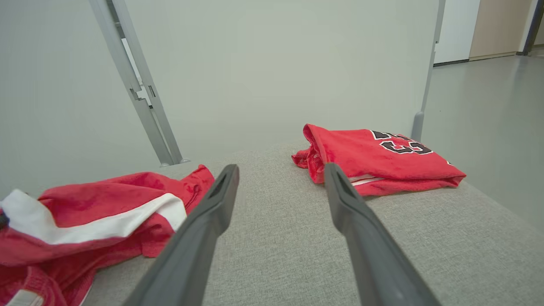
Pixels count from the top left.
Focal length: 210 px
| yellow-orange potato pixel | Yellow-orange potato not visible. |
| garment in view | Yes. |
